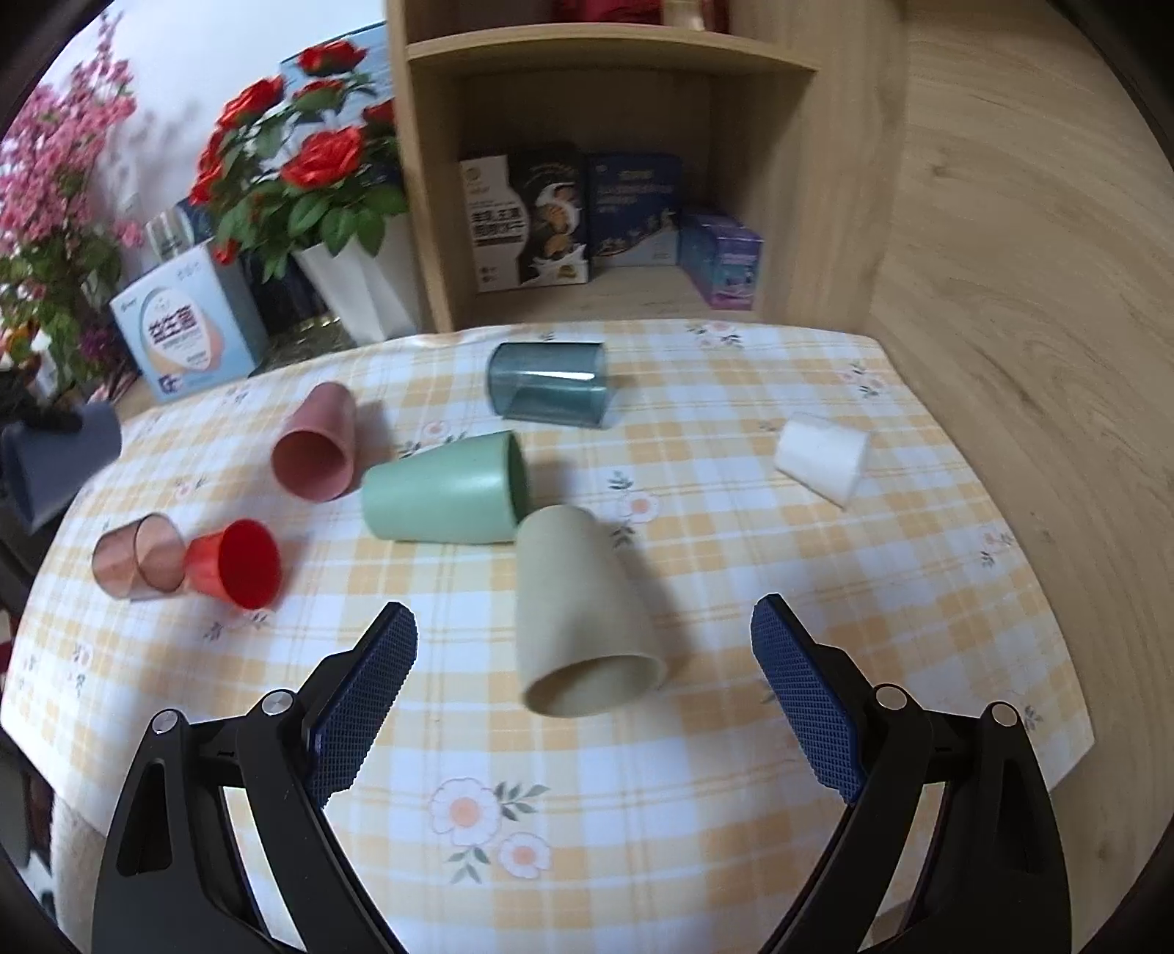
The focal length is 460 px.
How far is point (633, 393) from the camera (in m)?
0.42
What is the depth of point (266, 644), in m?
0.25
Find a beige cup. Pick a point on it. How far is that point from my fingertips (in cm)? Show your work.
Where the fingertips would meet: pixel (583, 613), depth ≈ 12.9 cm
Beige cup: pixel (588, 654), depth ≈ 18.0 cm
Ahead = object depth − fingertip depth = 18.0 − 12.9 = 5.1 cm
Right of the fingertips ≈ 0.3 cm
Down from the fingertips ≈ 3.2 cm
Straight-line distance = √(ahead² + right² + down²) = √(5.1² + 0.3² + 3.2²) = 6.0 cm
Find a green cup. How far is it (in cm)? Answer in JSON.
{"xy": [462, 492], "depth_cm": 26.4}
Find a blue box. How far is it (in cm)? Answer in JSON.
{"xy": [633, 210], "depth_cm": 64.0}
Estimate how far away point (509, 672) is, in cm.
24.5
